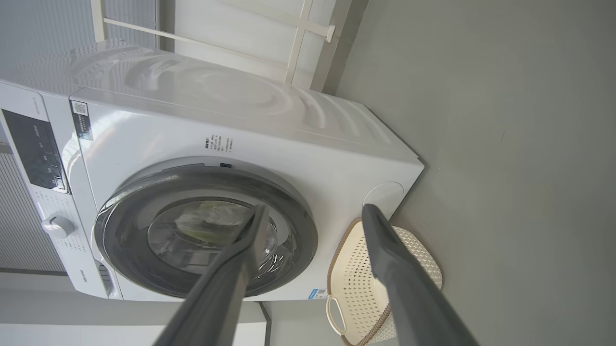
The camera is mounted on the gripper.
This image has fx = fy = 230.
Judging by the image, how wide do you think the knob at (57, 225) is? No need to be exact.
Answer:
Around 49 mm.
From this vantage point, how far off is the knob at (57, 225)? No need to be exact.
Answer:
Around 437 mm.
